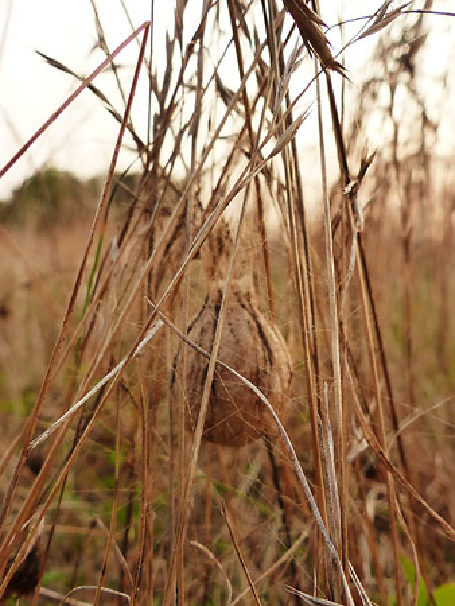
Quick question, how long is the dry grass blade at column 96, row 388?
3.2 cm
Estimate the distance from the camera to the dry grass blade at column 96, row 388.
16.3 cm
